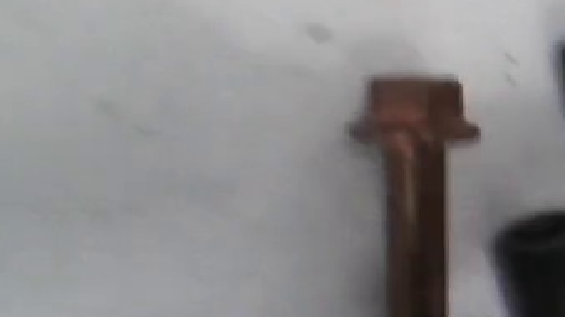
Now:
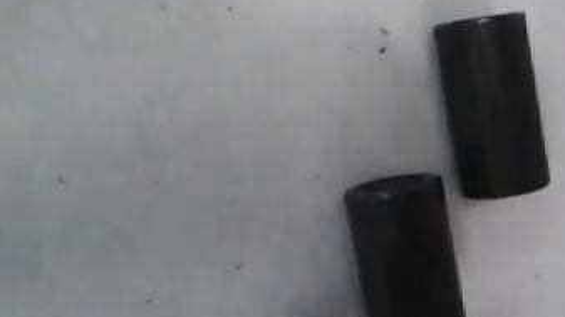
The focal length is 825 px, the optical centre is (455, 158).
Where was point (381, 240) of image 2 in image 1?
moved
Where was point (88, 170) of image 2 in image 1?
[101, 217]
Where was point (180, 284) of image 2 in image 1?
out of view
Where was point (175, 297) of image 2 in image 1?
out of view
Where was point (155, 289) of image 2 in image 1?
out of view
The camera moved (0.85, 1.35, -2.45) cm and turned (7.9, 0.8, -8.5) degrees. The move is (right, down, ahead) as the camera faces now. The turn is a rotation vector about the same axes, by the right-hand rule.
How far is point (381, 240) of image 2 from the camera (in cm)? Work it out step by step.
In image 1: it moved, so can't triangulate
Estimated depth ≈ 14.1 cm
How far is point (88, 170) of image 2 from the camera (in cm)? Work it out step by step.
In image 1: (101, 217)
Lens distortion: small
Without the rotation = (101, 217) rotated by (-7.9, -0.8, 8.5) degrees = (68, 278)
Disparity in y = 278 − 170 = 108 px
Pixels from centre = 278 − 158 = 120 px
Depth = (focal length × move down − pixels from centre × move ahead) / disparity = (825 × 1.35 − 120 × (-2.45)) / 108 = (1113.75 − (-294)) / 108 = 1407.75 / 108 = 13.0 cm
